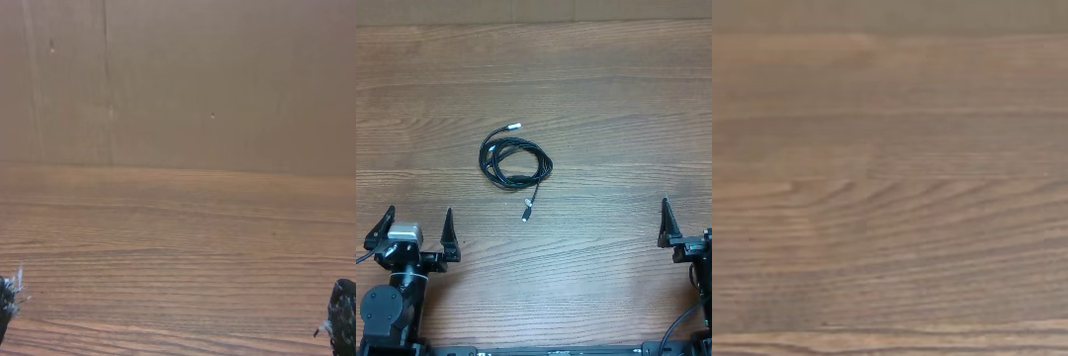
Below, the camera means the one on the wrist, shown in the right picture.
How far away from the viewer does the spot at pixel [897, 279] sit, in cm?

33.3 cm.

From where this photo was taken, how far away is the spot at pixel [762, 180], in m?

0.415 m.

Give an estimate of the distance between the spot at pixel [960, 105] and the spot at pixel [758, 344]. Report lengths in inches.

9.9 in.

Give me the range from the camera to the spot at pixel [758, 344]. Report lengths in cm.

30.7 cm.

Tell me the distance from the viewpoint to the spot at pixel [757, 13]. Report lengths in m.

0.611 m.

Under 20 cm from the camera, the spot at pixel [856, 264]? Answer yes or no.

No.

